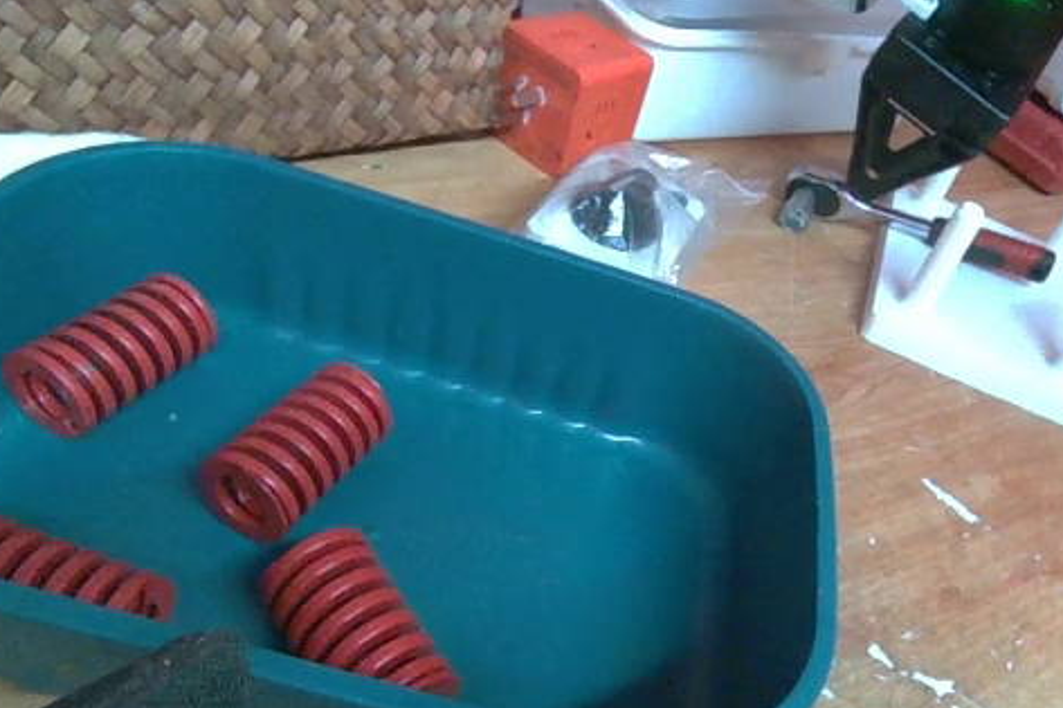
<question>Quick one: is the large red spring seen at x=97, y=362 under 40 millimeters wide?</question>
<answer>yes</answer>
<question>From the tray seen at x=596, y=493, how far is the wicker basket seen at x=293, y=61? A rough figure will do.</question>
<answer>roughly 216 millimeters</answer>
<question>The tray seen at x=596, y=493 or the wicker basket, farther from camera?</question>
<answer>the wicker basket</answer>
